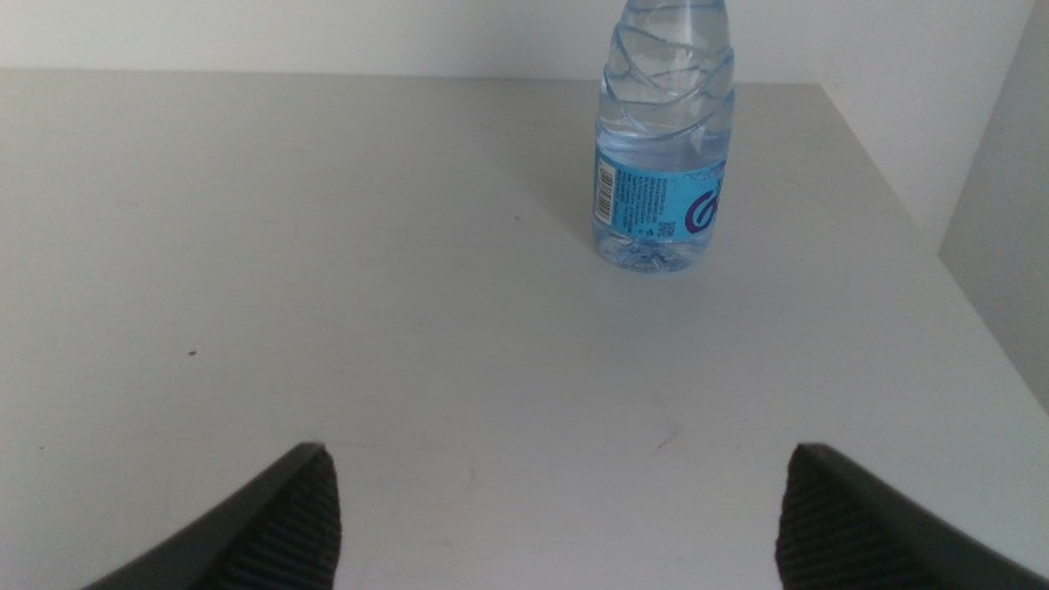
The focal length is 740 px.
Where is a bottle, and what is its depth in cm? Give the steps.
Pixel: (667, 95)
Opposite edges: (596, 130), (730, 139)
Apparent size = sqrt((730 - 596)**2 + (139 - 130)**2) = 134 px
Actual size ~ 6.4 cm
Depth = focal length * actual size / apparent size = 740 * 6.4 / 134 = 35.3 cm
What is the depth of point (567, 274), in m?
0.398
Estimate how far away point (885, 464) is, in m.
0.291
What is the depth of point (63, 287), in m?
0.382
